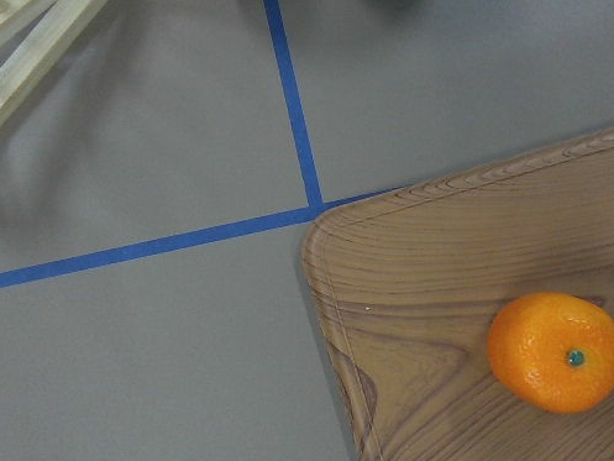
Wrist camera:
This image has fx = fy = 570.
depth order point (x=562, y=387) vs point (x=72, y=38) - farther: point (x=72, y=38)
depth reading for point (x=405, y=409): 37.3 cm
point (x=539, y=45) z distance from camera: 40.9 cm
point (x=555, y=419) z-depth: 37.3 cm
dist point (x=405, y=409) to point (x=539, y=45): 27.0 cm
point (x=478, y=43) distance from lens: 41.0 cm
